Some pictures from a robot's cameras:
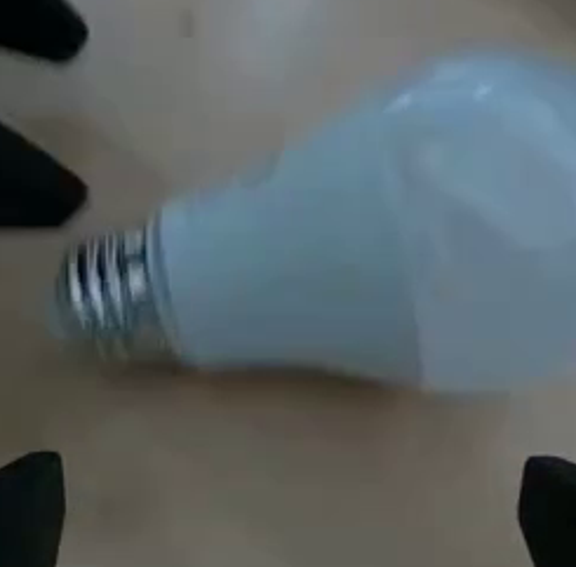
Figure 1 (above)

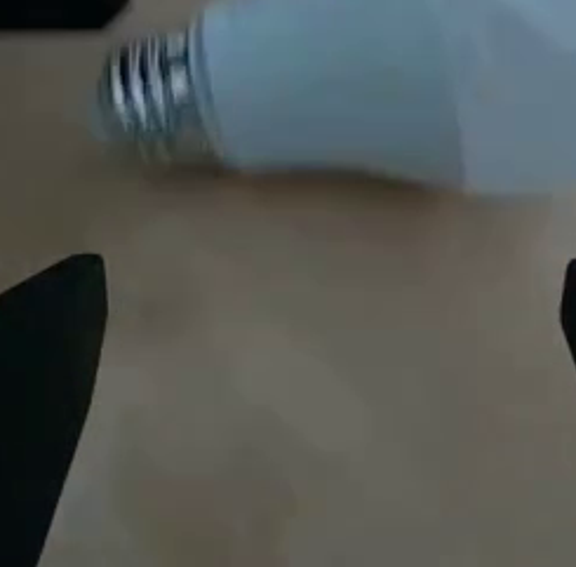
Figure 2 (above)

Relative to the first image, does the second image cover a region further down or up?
Down
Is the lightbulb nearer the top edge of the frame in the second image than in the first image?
Yes
